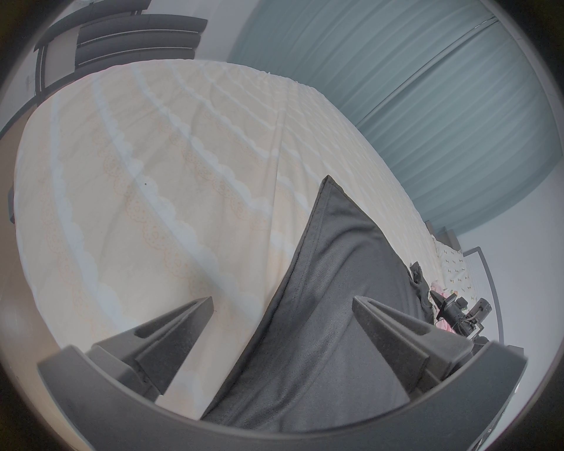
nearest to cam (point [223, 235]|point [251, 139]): point [223, 235]
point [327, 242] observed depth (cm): 19
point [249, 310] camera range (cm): 11
